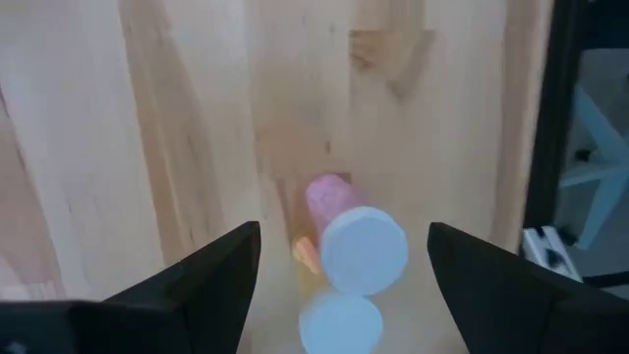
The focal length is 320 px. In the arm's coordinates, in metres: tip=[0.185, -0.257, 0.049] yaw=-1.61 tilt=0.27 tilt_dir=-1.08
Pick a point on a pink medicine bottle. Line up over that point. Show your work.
Pink medicine bottle: pixel (343, 231)
Spot straight below the gripper: (346, 235)
Error right in the image ≈ -0.007 m
Error up in the image ≈ 0.008 m
Image right, in the arm's axes = (cos(yaw), sin(yaw)) = (cos(-1.61), sin(-1.61)) = (-0.039, -0.999)
Image up, in the arm's axes = (-sin(yaw), cos(yaw)) = (0.999, -0.039)
Move = error right * image right + error up * image up = -0.007 * (-0.039, -0.999) + 0.008 * (0.999, -0.039) = (0.008, 0.007) m
New position = tip + move = (0.185, -0.257) + (0.008, 0.007) = (0.193, -0.250) m
Distance to move = sqrt(0.008^2 + 0.007^2) = 0.011 m
Lined up before the move (within 0.02 m)? 0.011 < 0.02, so yes
